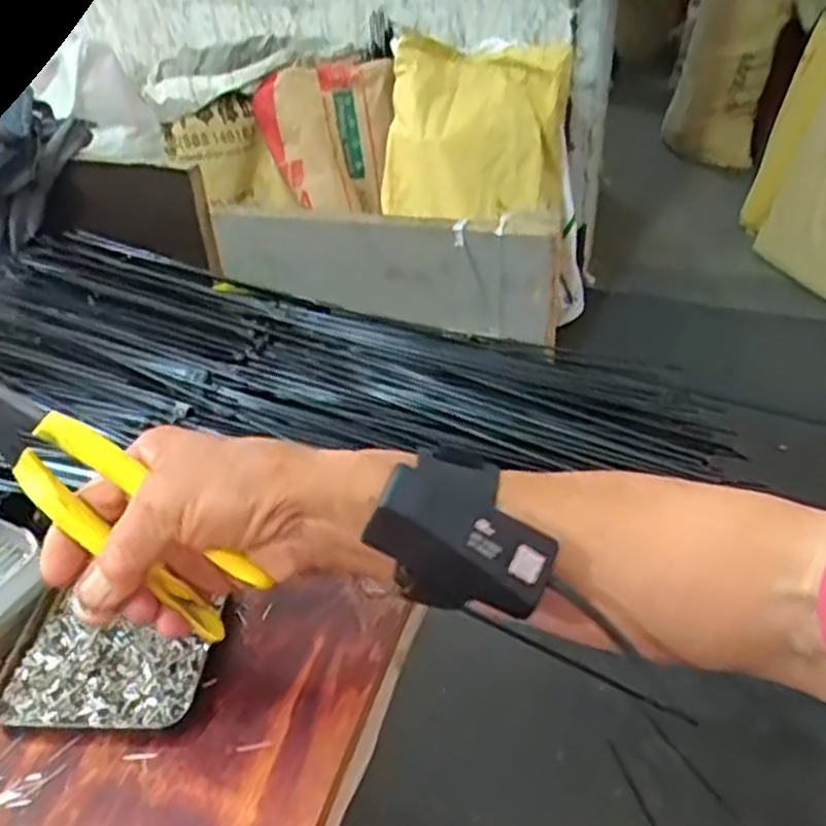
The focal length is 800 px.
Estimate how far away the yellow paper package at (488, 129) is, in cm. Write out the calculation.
Edges: (479, 50), (479, 223)
Physical size: about 31.3 cm
Apparent size = 223 - 50 = 173 px
Distance = focal length * physical size / apparent size = 800 * 31.3 / 173 = 144.7 cm
